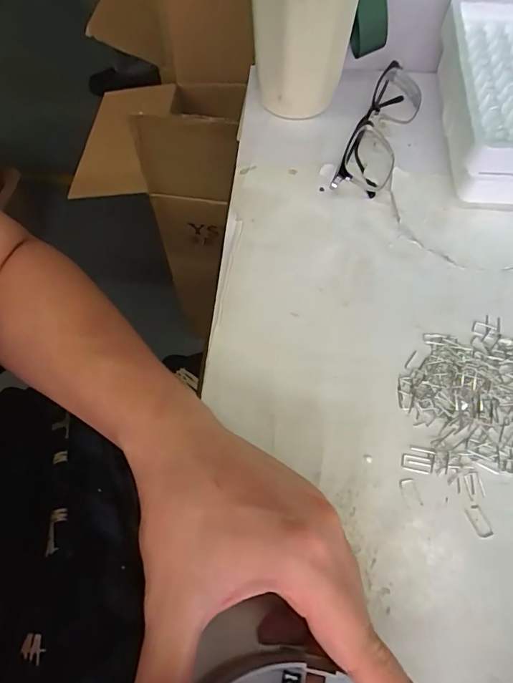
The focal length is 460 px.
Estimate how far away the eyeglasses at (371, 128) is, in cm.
37.0
